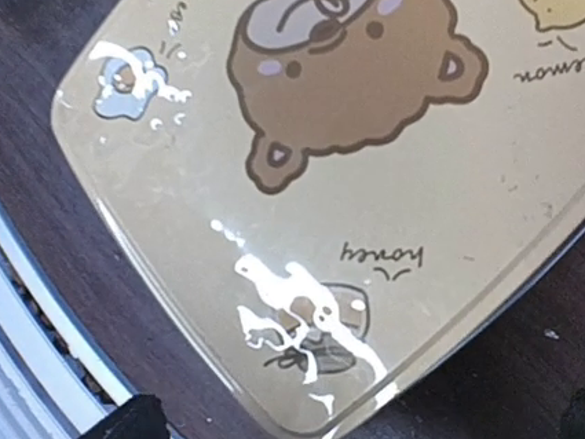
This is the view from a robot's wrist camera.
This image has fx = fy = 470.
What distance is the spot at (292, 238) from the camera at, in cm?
about 9.7 cm
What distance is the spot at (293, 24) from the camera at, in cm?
about 9.7 cm
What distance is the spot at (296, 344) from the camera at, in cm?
about 9.5 cm
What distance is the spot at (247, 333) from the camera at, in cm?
about 9.9 cm
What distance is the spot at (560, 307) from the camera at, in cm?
about 12.7 cm
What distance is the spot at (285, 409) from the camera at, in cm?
about 9.4 cm
